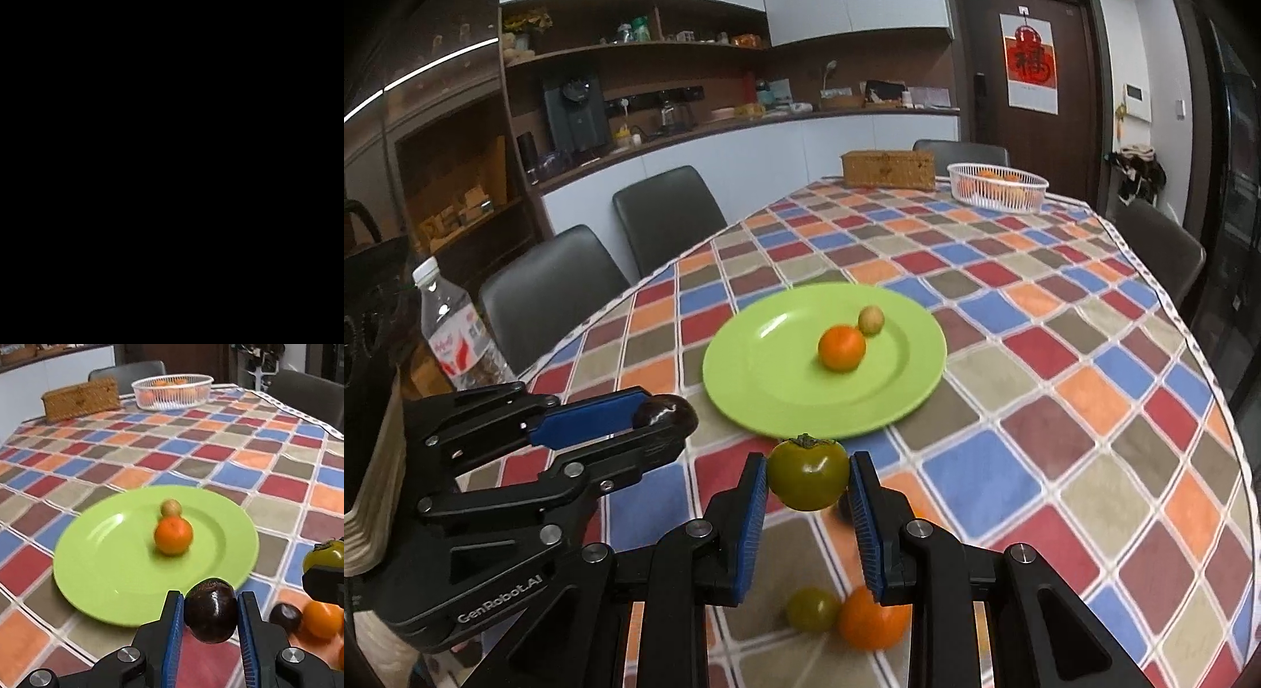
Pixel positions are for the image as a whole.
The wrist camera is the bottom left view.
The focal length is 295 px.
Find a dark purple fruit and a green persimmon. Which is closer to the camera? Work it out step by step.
Dark purple fruit: at (211, 610), depth ≈ 11.5 cm
Green persimmon: at (328, 557), depth ≈ 14.2 cm
Depths: 11.5 < 14.2
Closer to the camera: dark purple fruit
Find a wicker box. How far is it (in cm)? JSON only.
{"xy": [82, 399], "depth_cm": 81.3}
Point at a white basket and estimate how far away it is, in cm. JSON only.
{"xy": [173, 392], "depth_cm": 76.6}
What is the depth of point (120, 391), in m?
1.13
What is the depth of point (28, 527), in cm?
36.2
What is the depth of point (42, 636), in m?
0.23
